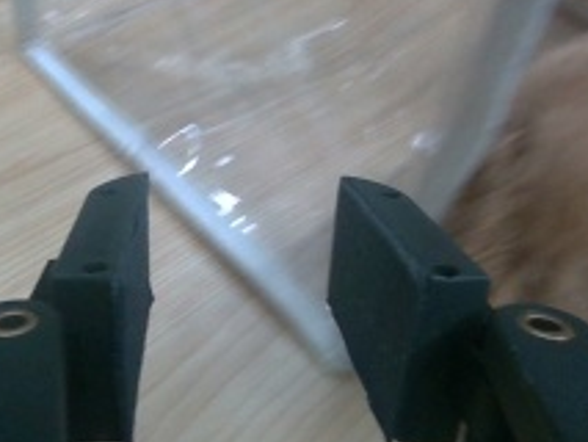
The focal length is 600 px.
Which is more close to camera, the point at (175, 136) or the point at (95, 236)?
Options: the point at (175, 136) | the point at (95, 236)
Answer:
the point at (95, 236)
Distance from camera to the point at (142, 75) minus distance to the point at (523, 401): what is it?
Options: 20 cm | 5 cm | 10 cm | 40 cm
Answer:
20 cm
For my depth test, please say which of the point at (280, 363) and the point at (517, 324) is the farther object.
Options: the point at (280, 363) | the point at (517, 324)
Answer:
the point at (280, 363)
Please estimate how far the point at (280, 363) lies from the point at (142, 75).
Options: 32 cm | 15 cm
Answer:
15 cm
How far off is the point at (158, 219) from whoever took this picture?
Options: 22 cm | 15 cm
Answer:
22 cm
